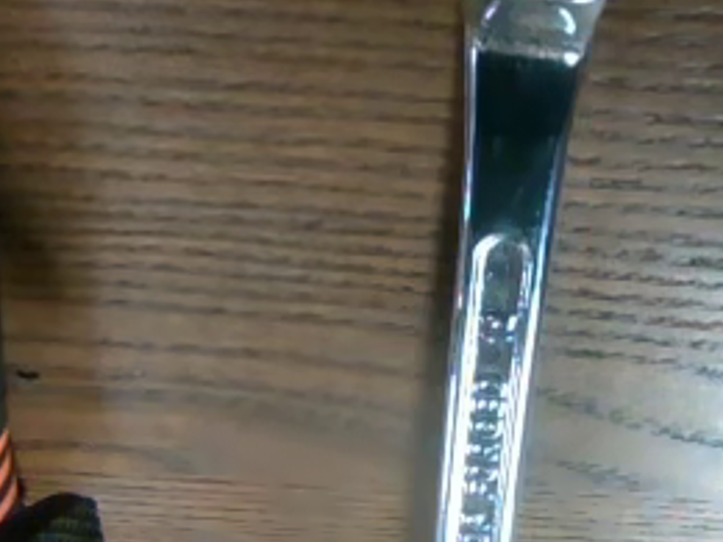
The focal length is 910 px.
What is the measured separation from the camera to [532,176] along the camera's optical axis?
0.303ft

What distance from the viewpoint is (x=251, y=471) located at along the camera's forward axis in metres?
0.13

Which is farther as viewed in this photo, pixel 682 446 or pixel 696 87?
pixel 682 446

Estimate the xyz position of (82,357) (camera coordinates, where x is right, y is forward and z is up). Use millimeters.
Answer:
(-35, 126, -11)

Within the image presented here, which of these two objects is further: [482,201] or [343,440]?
[343,440]

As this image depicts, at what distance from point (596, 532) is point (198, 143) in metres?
0.07

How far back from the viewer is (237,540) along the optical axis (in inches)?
5.49

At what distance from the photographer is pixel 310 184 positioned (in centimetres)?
10.6

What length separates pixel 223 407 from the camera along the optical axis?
0.13 m

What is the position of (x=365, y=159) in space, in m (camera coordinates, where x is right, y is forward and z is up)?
(0.001, 0.102, 0.012)

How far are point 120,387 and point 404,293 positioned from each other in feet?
0.14

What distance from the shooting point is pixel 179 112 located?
104 millimetres

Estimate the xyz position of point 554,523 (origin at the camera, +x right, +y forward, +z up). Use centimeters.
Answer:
(2.7, 12.6, -3.6)

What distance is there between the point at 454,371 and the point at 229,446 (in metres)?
0.04

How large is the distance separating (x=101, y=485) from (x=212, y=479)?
0.054ft

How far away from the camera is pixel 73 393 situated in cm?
13.0

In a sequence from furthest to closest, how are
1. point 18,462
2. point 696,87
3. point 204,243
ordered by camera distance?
point 18,462
point 204,243
point 696,87

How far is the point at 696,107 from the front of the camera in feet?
0.30

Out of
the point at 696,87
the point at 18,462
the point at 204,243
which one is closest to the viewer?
the point at 696,87

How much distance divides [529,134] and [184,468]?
7.2 centimetres

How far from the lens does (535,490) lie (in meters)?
0.12

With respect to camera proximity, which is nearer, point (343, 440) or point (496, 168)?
point (496, 168)
